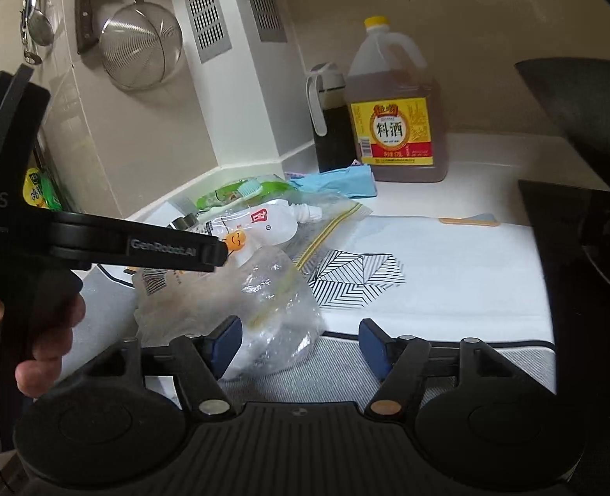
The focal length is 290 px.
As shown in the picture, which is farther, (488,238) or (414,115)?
(414,115)

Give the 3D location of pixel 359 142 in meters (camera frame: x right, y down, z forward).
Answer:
(0.084, -0.161, 0.422)

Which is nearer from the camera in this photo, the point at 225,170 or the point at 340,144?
the point at 340,144

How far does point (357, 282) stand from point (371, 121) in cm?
27.5

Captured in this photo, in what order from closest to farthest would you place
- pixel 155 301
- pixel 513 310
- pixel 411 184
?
1. pixel 513 310
2. pixel 155 301
3. pixel 411 184

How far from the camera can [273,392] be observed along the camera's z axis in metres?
0.156

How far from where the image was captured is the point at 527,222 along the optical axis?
0.252 m

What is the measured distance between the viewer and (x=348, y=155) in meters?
0.461

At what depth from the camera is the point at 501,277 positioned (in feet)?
0.567

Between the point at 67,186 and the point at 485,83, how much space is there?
2.865ft

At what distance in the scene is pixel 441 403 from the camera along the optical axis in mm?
53

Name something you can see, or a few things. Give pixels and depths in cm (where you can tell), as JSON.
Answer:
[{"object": "wire strainer", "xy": [142, 52]}, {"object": "patterned mat", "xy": [440, 275], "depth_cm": 19.6}, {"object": "clear plastic bag", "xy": [264, 302]}]

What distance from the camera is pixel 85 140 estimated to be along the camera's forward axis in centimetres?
33.8

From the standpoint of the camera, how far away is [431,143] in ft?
1.188

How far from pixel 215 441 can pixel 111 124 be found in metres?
0.473

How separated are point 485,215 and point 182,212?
43.7 cm

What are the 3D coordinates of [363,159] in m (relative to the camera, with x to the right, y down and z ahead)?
(0.091, -0.137, 0.433)

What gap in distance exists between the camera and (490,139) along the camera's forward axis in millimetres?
389
